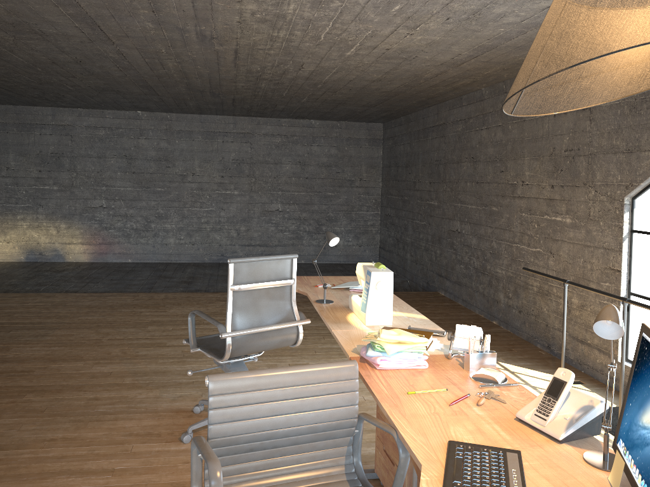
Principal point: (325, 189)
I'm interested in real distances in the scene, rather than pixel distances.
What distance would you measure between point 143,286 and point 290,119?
4023 mm

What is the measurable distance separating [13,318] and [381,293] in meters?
4.36

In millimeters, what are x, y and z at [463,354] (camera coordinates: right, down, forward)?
(561, 674, 2276)

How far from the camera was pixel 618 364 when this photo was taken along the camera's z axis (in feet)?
13.1

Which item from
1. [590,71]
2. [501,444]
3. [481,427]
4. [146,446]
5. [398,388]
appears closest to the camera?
[590,71]

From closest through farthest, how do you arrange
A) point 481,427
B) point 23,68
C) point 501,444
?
point 501,444, point 481,427, point 23,68

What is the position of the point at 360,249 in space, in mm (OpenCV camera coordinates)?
(649, 1113, 10318)

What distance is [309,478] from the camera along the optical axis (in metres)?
1.74

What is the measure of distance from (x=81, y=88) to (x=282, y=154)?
3779mm

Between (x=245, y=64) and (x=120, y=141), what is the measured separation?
16.6ft

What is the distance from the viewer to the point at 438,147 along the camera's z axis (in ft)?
24.7

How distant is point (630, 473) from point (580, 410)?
1.35 ft

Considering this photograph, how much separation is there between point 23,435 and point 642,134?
4.24 m

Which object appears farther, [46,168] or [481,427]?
[46,168]

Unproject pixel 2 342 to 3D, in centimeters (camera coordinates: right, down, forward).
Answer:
(-269, 128, 469)

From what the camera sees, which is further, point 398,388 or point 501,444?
point 398,388

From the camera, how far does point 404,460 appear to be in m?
1.55

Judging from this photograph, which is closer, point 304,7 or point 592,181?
point 304,7

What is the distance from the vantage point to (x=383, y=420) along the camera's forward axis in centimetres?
258

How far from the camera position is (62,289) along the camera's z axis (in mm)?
7235

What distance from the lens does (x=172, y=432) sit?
3128 millimetres

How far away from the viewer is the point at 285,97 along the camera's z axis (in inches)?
291

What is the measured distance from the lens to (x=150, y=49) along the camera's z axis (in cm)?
480
